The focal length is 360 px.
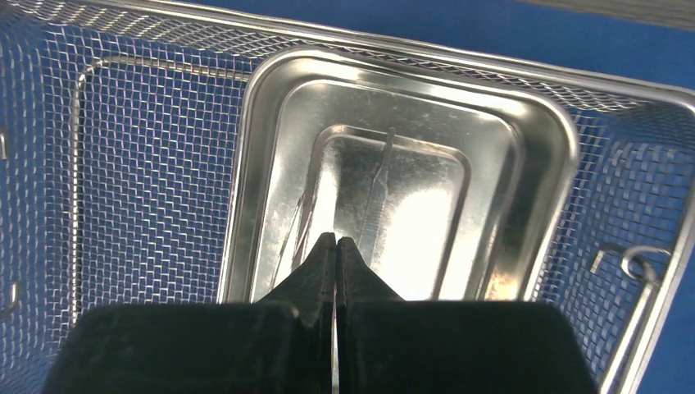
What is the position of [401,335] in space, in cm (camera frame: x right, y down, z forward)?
(0.5, 1.2, 3.2)

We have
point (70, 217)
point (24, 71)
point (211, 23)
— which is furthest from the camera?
point (70, 217)

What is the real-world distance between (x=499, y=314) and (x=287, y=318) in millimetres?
21

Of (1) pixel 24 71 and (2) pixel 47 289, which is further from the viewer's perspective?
(2) pixel 47 289

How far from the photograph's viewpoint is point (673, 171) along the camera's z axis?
0.522 feet

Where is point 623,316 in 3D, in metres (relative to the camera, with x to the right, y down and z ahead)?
(0.134, 0.055, 0.167)

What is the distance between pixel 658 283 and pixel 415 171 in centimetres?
12.4

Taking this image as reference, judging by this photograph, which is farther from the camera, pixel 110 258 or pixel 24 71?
pixel 110 258

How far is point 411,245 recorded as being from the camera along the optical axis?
0.22 metres

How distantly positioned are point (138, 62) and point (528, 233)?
25.4 centimetres

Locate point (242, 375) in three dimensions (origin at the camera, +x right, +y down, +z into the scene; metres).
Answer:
(-0.009, 0.015, 0.030)

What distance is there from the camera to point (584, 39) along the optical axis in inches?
7.84

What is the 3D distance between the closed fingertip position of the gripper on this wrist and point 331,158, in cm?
7.7

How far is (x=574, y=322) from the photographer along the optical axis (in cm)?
20.1

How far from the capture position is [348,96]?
20.4 cm

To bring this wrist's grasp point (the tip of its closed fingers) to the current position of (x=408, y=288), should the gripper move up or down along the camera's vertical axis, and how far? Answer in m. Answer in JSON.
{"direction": "down", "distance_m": 0.037}

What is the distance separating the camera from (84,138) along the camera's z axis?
8.67 inches

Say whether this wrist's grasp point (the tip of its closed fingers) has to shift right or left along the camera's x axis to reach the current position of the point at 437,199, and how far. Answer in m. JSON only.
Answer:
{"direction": "right", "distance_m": 0.060}

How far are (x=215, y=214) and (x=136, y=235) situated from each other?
5.7cm

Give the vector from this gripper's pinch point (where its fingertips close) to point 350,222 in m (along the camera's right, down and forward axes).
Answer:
(0.007, -0.005, 0.070)

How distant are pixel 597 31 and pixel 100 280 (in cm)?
34.6

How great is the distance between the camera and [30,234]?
22.1 centimetres

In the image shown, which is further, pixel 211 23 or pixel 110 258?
pixel 110 258

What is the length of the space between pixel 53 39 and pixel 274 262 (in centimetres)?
18.5

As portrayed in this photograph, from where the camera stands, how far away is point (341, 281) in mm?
93

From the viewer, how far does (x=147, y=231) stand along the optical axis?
23.1cm

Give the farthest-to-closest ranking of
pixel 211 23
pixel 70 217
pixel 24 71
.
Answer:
pixel 70 217 → pixel 24 71 → pixel 211 23
